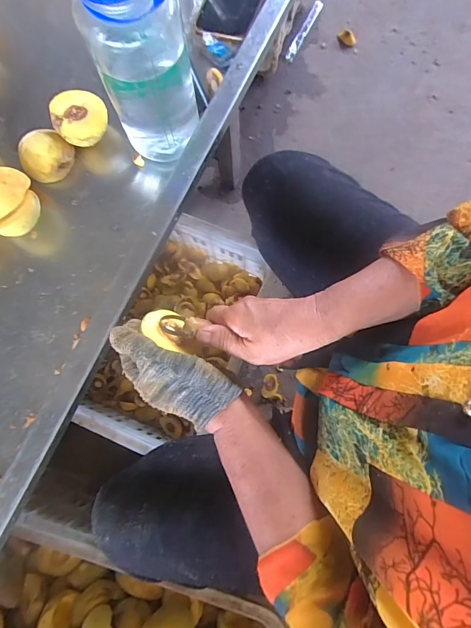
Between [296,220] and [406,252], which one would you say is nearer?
[406,252]

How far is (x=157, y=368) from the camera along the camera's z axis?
0.304 metres

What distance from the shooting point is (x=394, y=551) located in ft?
0.649

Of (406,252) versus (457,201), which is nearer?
(406,252)

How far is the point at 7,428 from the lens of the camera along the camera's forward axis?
408 millimetres

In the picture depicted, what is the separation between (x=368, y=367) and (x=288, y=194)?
0.809ft

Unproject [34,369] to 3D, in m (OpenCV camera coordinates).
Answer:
(-0.232, 0.064, 0.422)

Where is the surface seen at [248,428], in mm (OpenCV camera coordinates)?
(11, 98, 314)

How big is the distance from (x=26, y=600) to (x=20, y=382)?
0.368m

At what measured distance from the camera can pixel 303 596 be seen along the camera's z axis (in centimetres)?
26.2

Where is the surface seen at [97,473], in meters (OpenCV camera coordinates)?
(-0.284, 0.329, 0.750)

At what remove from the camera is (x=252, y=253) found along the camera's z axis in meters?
0.594

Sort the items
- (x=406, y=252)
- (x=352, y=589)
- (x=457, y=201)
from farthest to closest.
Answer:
(x=457, y=201) → (x=406, y=252) → (x=352, y=589)

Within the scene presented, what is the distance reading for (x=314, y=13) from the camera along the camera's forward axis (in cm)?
95.7

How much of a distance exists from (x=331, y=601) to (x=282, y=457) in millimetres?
102

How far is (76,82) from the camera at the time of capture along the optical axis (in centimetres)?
50.6

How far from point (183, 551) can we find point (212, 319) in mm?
250

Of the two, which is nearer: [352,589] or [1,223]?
[352,589]

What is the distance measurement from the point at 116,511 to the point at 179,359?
22.1 cm

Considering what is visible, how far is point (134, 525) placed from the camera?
1.297 ft

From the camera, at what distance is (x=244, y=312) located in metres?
0.321

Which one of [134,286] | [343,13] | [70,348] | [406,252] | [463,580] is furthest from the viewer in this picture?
[343,13]

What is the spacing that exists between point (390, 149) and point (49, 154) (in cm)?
78.4
